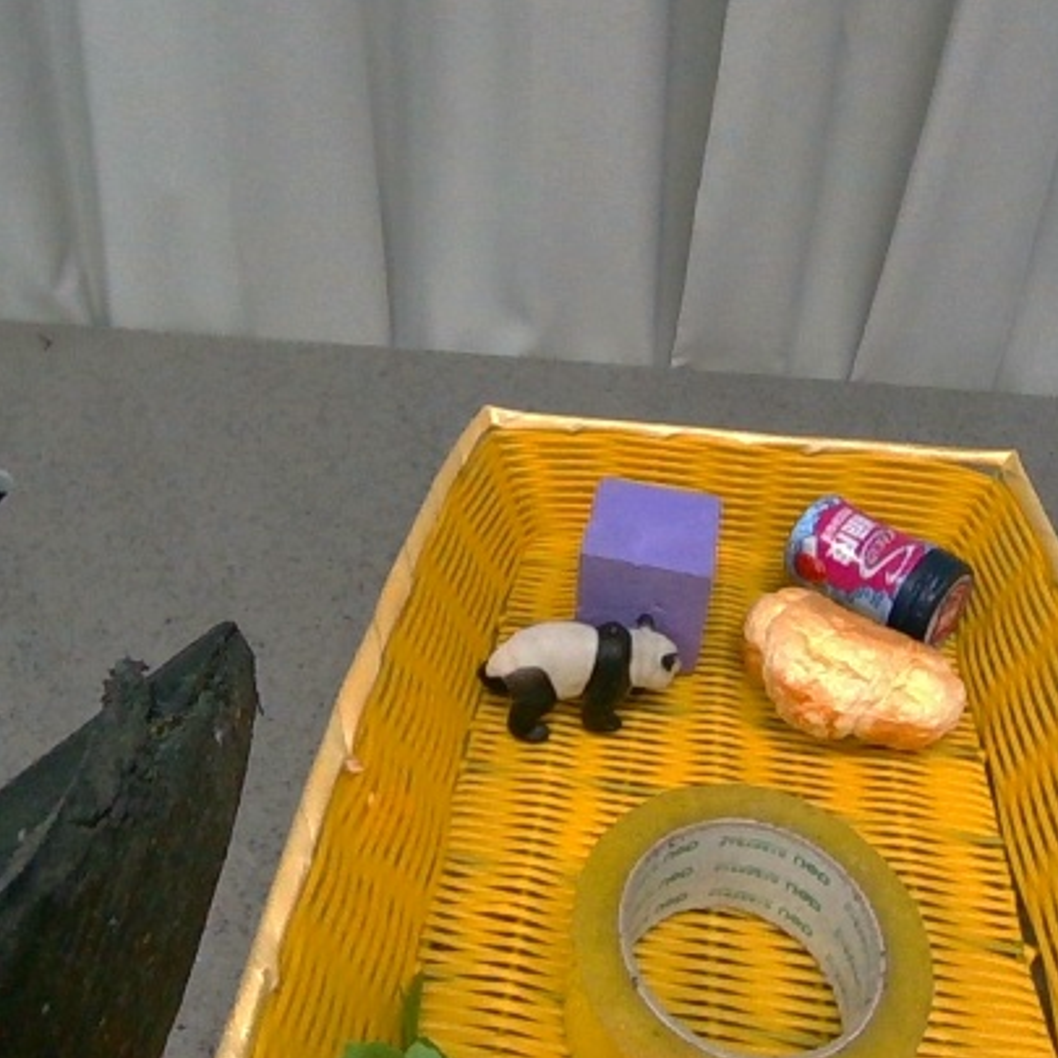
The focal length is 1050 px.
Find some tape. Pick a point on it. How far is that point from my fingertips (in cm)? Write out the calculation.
Where the fingertips would meet: at (687, 658), depth ≈ 10.2 cm
Tape: at (743, 850), depth ≈ 36.2 cm
Ahead = object depth - fingertip depth = 36.2 - 10.2 = 26.0 cm
Right of the fingertips ≈ 4.6 cm
Down from the fingertips ≈ 11.5 cm
Total distance = √(ahead² + right² + down²) = √(26.0² + 4.6² + 11.5²) = 28.8 cm
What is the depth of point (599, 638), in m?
0.437
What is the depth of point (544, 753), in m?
0.440
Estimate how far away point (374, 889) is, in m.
0.348
